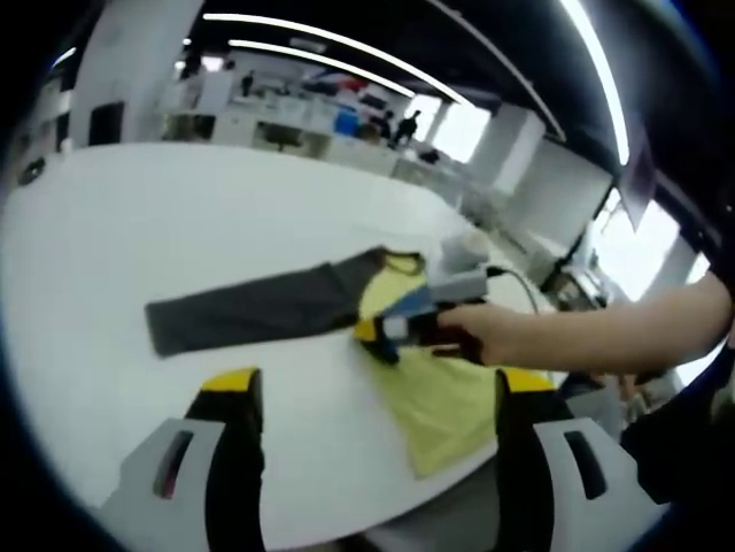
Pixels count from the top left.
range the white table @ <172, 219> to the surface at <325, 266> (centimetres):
34.7
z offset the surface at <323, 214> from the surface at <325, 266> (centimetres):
17.7
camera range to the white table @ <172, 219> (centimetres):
36.3
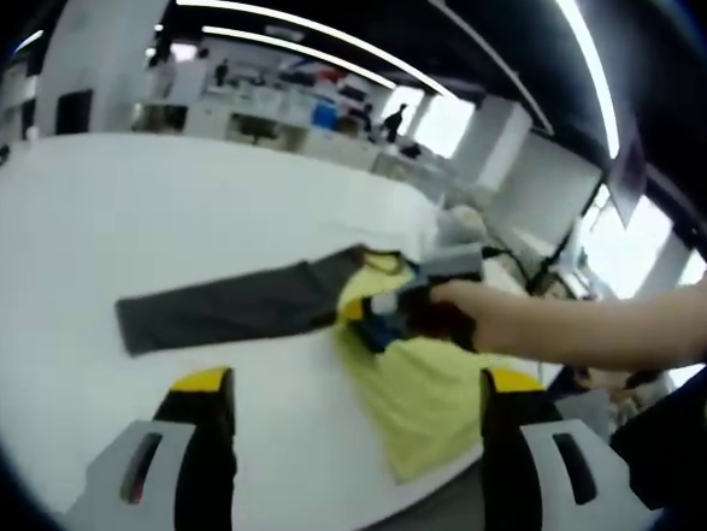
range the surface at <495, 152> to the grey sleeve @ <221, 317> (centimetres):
470.9
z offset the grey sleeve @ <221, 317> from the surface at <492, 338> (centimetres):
8.6
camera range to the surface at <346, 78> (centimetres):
556.4
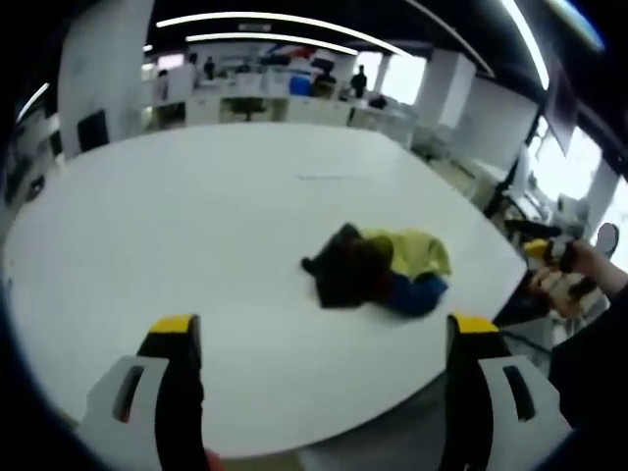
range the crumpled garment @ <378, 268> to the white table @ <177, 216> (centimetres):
42.3
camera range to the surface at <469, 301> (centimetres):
36.2
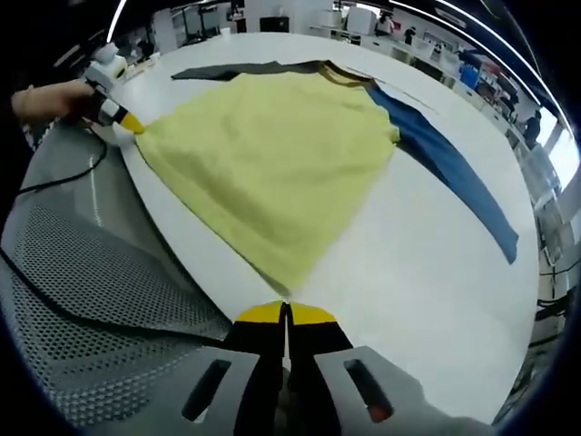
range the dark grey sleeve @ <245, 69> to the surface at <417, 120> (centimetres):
40.7
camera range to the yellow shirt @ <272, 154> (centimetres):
20.1
